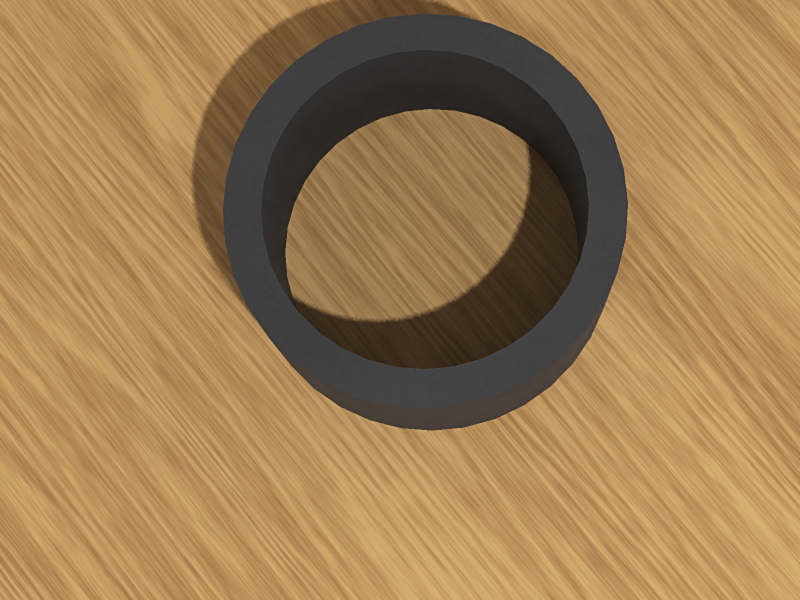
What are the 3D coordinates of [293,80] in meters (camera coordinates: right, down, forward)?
(-0.025, -0.052, 0.400)

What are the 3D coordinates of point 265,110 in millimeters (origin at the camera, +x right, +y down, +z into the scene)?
(-32, -45, 399)

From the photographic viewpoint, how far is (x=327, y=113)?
1.377 ft

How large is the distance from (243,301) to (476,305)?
0.060 m

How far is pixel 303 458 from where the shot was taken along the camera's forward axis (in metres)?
0.432

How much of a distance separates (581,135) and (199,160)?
109mm

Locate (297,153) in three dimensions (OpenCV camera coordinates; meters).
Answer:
(-0.025, -0.036, 0.422)

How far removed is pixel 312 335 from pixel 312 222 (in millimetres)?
61

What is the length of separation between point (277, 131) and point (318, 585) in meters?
0.115

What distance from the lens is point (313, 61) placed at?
1.315ft

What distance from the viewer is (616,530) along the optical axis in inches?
16.73

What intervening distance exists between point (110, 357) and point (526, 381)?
117 mm

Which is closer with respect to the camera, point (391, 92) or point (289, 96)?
point (289, 96)

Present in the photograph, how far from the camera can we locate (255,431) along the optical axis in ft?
1.424

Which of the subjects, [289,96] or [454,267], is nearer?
[289,96]

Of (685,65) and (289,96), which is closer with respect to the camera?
(289,96)

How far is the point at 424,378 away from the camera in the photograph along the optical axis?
38.6cm

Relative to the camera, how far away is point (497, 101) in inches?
16.77

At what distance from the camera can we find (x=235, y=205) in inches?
15.57

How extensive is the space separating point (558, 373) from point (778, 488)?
63 mm

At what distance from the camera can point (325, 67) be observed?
401 mm
